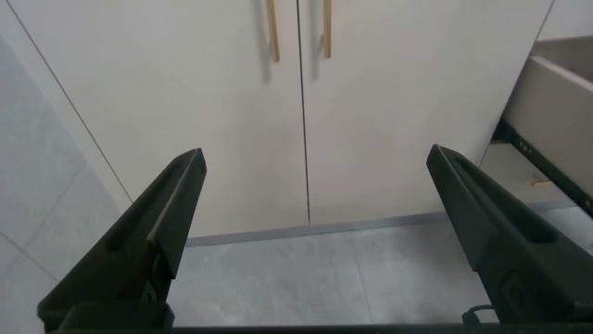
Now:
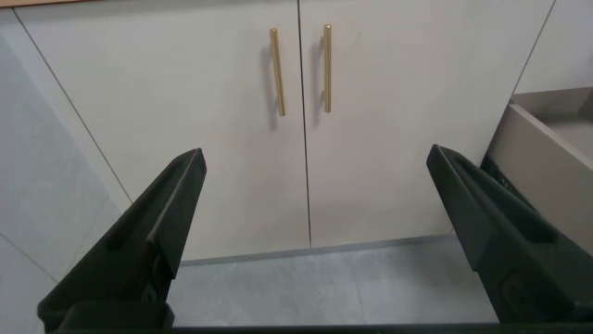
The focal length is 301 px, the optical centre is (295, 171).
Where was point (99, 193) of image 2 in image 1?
[74, 156]
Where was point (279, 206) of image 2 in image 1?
[275, 176]
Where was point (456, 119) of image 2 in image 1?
[470, 73]
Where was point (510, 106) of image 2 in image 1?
[530, 58]
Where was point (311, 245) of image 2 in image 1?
[310, 222]
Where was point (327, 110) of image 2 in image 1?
[327, 56]
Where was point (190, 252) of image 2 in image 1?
hidden
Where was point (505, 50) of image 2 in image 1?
out of view
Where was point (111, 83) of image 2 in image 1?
[80, 18]
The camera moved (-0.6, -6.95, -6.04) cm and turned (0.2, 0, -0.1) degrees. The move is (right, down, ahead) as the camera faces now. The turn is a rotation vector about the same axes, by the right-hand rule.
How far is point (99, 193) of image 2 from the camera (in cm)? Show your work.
Same point in image 1: (74, 156)
Lens distortion: small
With the camera's turn undone = (74, 156) rotated by (-0.2, 0, 0.1) degrees = (74, 157)
Parallax in y = 157 - 193 = -36 px
Pixels from centre = 157 - 171 = -14 px
Depth = (focal length · move down - pixels from centre · move ahead) / parallax = (301 · (-6.95) - (-14) · (-6.04)) / (-36) = (-2091.95 - 84.56) / (-36) = -2176.51 / (-36) = 60.5 cm
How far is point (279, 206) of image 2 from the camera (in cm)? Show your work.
Same point in image 1: (275, 176)
Lens distortion: small
With the camera's turn undone = (275, 176) rotated by (-0.2, 0, 0.1) degrees = (275, 177)
Parallax in y = 177 - 206 = -29 px
Pixels from centre = 177 - 171 = 6 px
Depth = (focal length · move down - pixels from centre · move ahead) / parallax = (301 · (-6.95) - 6 · (-6.04)) / (-29) = (-2091.95 - (-36.24)) / (-29) = -2055.71 / (-29) = 70.9 cm
